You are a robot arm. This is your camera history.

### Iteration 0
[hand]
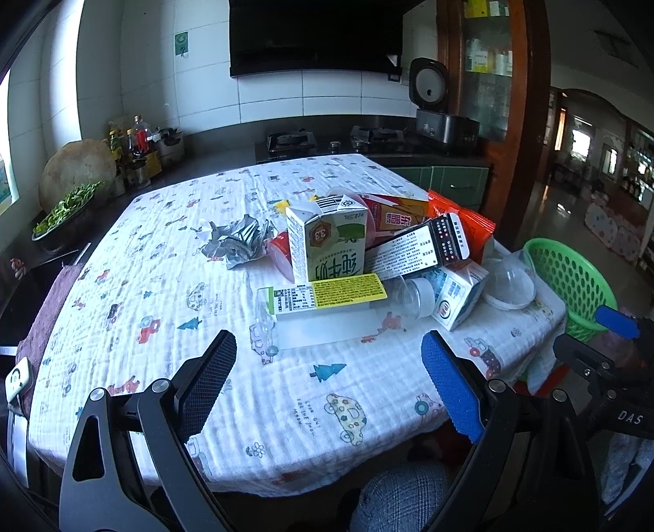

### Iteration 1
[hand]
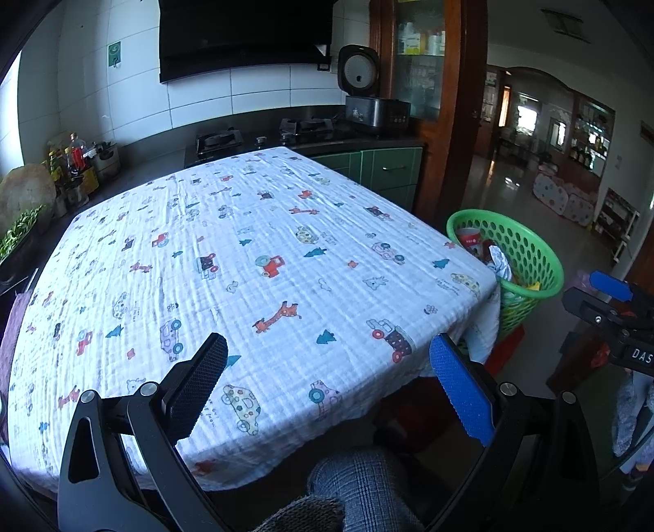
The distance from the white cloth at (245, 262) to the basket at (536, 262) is 580 millimetres.
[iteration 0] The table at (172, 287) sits 294 millimetres from the camera.
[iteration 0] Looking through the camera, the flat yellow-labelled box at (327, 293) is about 210 millimetres away.
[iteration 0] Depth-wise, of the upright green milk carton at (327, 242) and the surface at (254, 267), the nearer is the upright green milk carton at (327, 242).
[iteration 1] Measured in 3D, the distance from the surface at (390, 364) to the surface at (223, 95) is 1340 millimetres.
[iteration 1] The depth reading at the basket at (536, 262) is 425 millimetres.
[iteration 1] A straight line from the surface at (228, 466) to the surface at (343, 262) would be 265 millimetres long.
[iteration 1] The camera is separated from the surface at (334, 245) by 343 millimetres.
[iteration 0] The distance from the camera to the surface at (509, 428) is 46 millimetres.
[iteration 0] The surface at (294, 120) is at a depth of 1141 millimetres.
